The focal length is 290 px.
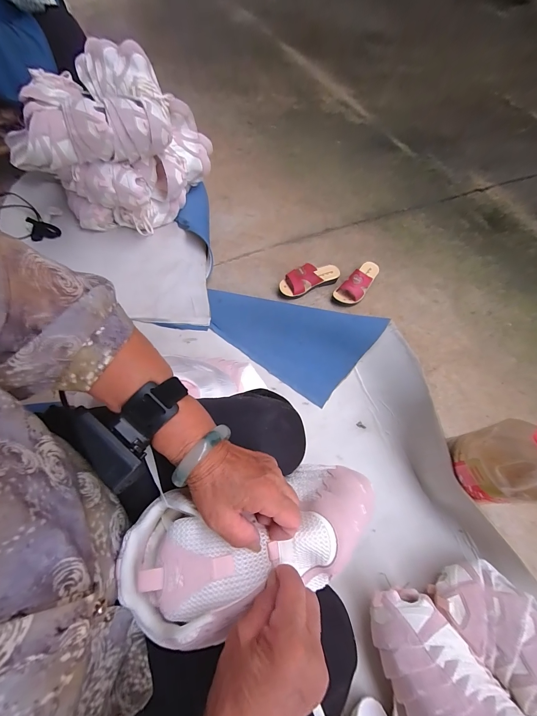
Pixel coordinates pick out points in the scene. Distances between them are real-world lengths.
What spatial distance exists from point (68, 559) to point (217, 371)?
400 millimetres

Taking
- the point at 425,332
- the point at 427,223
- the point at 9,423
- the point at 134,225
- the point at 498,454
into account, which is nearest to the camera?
the point at 9,423

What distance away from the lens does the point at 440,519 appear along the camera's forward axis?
674 millimetres

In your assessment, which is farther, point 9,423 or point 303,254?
point 303,254

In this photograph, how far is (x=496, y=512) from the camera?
695 millimetres

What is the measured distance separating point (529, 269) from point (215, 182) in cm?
127.6

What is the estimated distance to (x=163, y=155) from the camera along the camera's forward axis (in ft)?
2.906

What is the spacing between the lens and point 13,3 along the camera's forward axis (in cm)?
79.0

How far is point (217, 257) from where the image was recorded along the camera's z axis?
1.040m

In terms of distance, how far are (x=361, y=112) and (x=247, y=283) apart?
133.9 cm

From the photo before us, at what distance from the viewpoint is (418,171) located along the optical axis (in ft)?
4.375

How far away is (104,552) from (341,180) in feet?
4.798

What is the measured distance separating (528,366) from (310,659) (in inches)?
42.27

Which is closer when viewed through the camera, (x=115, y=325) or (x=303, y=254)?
(x=115, y=325)

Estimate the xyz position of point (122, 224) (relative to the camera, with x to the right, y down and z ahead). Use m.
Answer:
(-0.532, -0.485, 1.043)

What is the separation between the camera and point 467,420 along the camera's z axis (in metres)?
0.813

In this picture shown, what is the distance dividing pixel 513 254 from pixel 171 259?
130.0 centimetres

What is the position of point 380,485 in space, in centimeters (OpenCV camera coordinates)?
(28.0, 31.7, 71.4)

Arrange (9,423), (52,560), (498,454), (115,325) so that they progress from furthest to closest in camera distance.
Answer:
1. (498,454)
2. (115,325)
3. (9,423)
4. (52,560)

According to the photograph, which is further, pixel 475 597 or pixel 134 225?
pixel 134 225

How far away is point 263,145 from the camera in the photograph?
1.319 meters

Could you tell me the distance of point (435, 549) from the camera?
0.640 meters

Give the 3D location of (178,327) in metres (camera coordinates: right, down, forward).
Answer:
(-0.283, -0.095, 0.895)
